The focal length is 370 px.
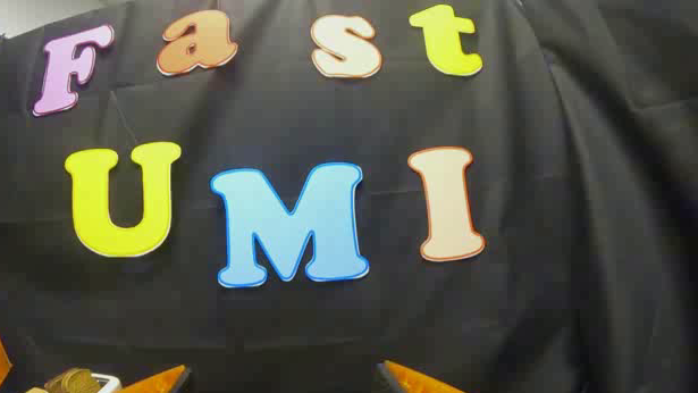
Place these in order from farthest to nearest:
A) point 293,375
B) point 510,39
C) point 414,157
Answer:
point 510,39
point 414,157
point 293,375

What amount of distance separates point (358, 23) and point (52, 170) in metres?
0.956

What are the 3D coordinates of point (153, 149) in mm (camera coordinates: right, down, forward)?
(-464, -136, 783)

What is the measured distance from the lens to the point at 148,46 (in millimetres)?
820

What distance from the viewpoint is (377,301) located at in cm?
80.5

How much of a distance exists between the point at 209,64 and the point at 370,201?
572mm

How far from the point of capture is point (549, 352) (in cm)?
76.7

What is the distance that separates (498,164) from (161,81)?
0.905 m

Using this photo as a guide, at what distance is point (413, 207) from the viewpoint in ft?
2.807

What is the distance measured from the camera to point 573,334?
0.762 metres

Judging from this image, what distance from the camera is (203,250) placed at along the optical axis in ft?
2.533

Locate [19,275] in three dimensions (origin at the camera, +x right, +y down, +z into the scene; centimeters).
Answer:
(-84.5, 22.7, 63.9)

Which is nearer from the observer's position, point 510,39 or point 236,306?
point 236,306

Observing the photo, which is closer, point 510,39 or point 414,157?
point 414,157

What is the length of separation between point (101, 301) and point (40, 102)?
2.154ft

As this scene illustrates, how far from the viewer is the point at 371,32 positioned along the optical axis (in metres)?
0.942

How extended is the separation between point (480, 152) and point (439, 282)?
0.384 meters

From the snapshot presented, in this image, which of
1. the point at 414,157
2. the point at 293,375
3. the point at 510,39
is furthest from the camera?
the point at 510,39

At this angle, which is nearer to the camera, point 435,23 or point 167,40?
point 167,40

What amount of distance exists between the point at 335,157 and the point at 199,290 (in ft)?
1.553

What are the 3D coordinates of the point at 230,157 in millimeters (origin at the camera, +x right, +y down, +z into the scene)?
(-273, -106, 818)

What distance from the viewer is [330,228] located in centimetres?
82.4

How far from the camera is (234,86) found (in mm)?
849
